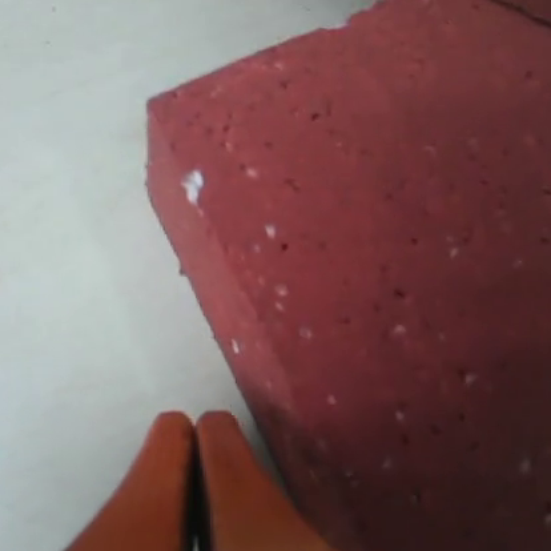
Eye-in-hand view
Centering the claw on the brick at (382, 193) means moving it 1 inch to the right and 2 inches up.
The distance from the camera to the brick at (382, 193) is 5 inches.
